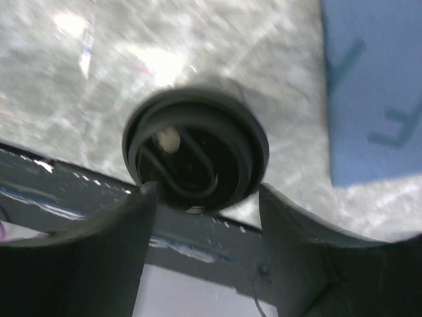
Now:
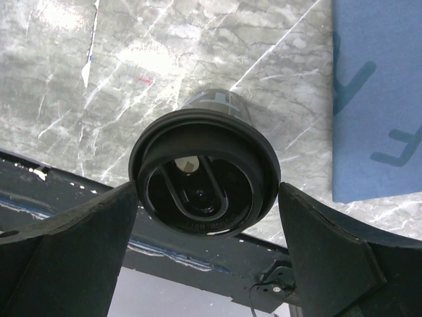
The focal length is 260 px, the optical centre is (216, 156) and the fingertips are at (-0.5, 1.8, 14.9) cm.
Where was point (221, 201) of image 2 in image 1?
[211, 177]
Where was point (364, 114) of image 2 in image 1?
[358, 95]
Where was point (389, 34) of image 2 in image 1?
[377, 11]
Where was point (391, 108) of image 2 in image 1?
[385, 87]
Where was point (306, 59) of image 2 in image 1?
[297, 43]
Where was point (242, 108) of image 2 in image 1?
[237, 94]
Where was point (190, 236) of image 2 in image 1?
[184, 215]
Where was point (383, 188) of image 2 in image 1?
[382, 172]
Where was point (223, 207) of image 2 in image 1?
[212, 184]
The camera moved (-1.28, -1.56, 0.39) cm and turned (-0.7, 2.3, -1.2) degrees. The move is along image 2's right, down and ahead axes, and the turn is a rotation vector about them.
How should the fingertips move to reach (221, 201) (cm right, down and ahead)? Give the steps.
Same point in image 1: (211, 177)
Lens distortion: small
Without the rotation = (211, 177) rotated by (0.7, -2.3, 1.2) degrees = (200, 174)
Disparity in y = 174 - 201 = -27 px
Pixels from centre = 174 - 156 = 18 px
Depth = (focal length × move down - pixels from centre × move ahead) / disparity = (260 × (-1.56) - 18 × 0.39) / (-27) = (-405.6 - 7.02) / (-27) = -412.62 / (-27) = 15.3 cm
Right of the camera = (x - centre x) × depth / focal length = (221 - 216) × 15.3 / 260 = 0.3 cm
Down from the camera = (y - centre y) × depth / focal length = (201 - 156) × 15.3 / 260 = 2.6 cm
Offset = (right, down, depth) - fingertips = (0.3, 2.6, 15.3) - (-0.5, 1.8, 14.9) = (0.8, 0.8, 0.4) cm
Between the fingers? yes
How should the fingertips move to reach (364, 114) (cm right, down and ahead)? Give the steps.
Same point in image 1: (358, 95)
Lens distortion: small
Without the rotation = (358, 95) rotated by (0.7, -2.3, 1.2) degrees = (346, 96)
Disparity in x = 346 - 364 = -18 px
Pixels from centre = 346 - 216 = 130 px
Depth = (focal length × move right - pixels from centre × move ahead) / disparity = (260 × (-1.28) - 130 × 0.39) / (-18) = (-332.8 - 50.7) / (-18) = -383.5 / (-18) = 21.3 cm
Right of the camera ≈ 12.3 cm
Down from the camera ≈ -3.5 cm
Offset = (right, down, depth) - fingertips = (12.3, -3.5, 21.3) - (-0.5, 1.8, 14.9) = (12.8, -5.3, 6.4) cm
Between the fingers? no
